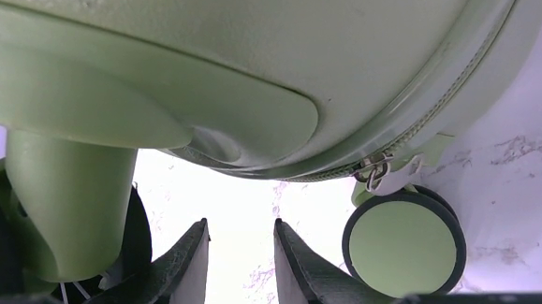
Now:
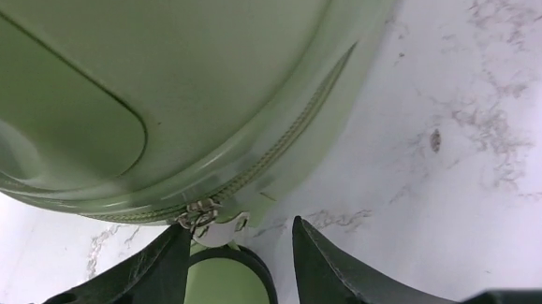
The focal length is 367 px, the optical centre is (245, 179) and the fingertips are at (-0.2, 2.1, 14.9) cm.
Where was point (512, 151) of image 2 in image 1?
out of view
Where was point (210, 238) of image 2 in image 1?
[384, 187]
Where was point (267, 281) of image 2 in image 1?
[450, 221]
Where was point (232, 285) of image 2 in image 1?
[411, 227]
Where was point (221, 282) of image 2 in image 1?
[399, 225]
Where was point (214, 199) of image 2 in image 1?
[387, 153]
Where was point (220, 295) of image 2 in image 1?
[399, 236]
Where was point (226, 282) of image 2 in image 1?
[404, 224]
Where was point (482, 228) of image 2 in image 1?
out of view
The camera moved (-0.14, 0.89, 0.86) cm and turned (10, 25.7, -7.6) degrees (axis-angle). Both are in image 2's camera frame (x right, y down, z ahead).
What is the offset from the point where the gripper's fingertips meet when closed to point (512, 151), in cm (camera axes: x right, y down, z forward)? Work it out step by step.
Same point in image 1: out of view, so can't triangulate
Depth by eye ≈ 19.2 cm
Right of the camera ≈ 14.2 cm
Down from the camera ≈ -1.5 cm
From the fingertips = (right, down, depth) - fingertips = (14.2, -1.5, 19.2) - (-0.2, 2.1, 14.9) = (14.4, -3.6, 4.3) cm
Would the fingertips close on that exact spot? no
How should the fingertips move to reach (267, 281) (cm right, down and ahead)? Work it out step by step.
Same point in image 1: (450, 221)
Lens distortion: small, but the parallax is too slight for a reliable depth
Depth by eye ≈ 16.9 cm
Right of the camera = (x - centre x) · depth / focal length = (267 - 245) · 16.9 / 367 = 1.0 cm
Down from the camera = (y - centre y) · depth / focal length = (281 - 179) · 16.9 / 367 = 4.7 cm
From the fingertips = (right, down, depth) - fingertips = (1.0, 4.7, 16.9) - (-0.2, 2.1, 14.9) = (1.2, 2.6, 2.0) cm
Would the fingertips close on that exact spot? no
